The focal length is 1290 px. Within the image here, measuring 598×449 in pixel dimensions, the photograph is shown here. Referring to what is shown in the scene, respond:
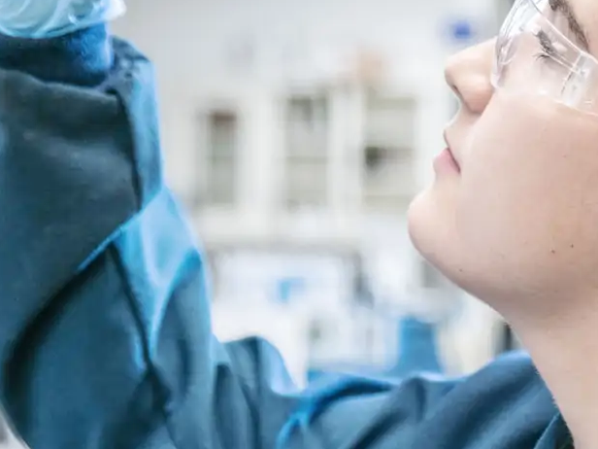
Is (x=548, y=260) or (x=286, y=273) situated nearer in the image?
(x=548, y=260)

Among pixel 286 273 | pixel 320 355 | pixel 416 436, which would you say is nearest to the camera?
pixel 416 436

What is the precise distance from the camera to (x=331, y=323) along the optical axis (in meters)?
4.73

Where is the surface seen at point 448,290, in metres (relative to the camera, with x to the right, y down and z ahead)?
(0.68, 0.30, 5.84)

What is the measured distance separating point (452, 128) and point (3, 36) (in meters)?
0.39

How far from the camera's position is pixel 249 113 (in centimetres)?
670

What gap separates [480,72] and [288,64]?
19.4 ft

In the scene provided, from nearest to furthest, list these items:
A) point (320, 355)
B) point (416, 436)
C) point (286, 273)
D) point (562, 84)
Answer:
1. point (562, 84)
2. point (416, 436)
3. point (320, 355)
4. point (286, 273)

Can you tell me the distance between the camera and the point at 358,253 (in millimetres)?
6474

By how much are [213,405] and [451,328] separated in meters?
3.90

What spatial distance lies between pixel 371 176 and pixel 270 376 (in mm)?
5355

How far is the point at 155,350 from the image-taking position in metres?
1.14

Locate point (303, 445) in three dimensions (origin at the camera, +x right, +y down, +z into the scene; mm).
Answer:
(4, 200, 1174)

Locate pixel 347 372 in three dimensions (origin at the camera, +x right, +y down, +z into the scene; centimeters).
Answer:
(5, 15, 128)

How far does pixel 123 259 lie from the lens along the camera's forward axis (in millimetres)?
1115

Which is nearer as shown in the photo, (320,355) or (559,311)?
(559,311)

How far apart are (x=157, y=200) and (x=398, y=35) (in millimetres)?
6016

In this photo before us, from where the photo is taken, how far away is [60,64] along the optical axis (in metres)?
1.09

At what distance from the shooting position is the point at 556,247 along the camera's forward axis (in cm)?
93

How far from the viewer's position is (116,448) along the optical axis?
114cm

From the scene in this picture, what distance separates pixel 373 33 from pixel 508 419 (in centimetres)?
613

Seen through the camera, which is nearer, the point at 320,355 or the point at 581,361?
the point at 581,361

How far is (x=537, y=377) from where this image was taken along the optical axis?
3.78 feet
